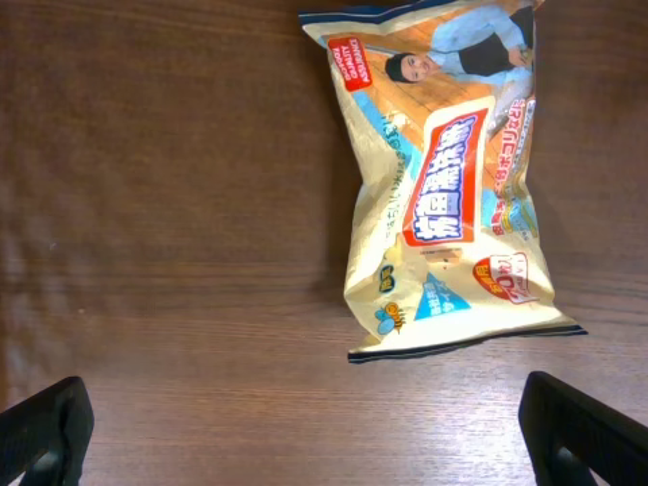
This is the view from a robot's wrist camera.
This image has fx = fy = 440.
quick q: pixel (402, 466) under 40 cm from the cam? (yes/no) Yes
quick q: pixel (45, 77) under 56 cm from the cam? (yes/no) Yes
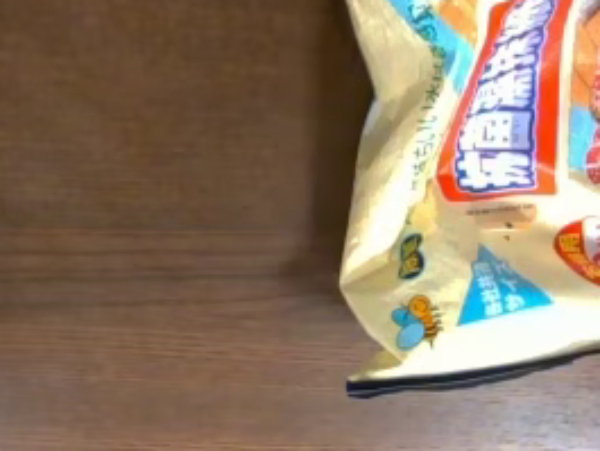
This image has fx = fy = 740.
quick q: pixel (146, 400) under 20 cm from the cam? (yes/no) No
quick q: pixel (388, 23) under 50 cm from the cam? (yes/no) Yes
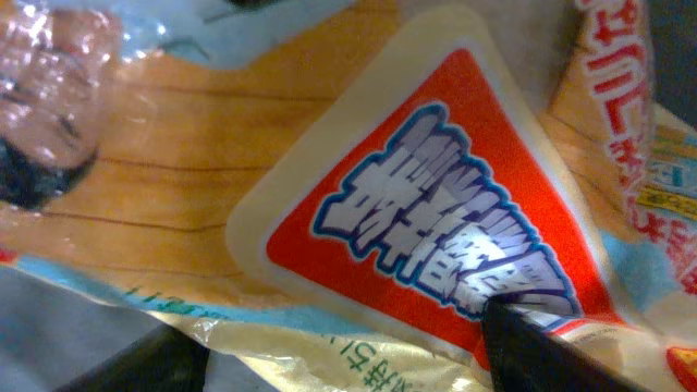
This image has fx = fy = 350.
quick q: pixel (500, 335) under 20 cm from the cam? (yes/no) Yes
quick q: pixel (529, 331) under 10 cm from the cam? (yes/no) Yes
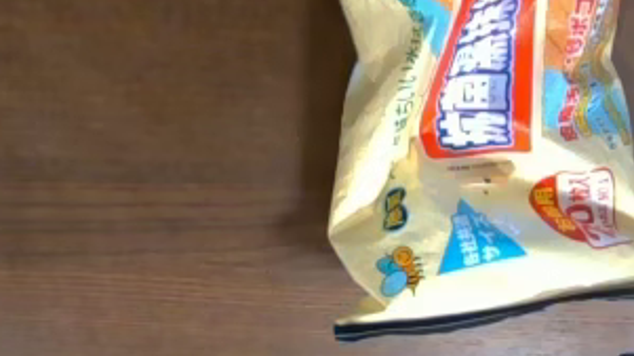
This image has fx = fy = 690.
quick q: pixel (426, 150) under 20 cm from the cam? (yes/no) No
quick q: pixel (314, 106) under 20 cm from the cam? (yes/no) No
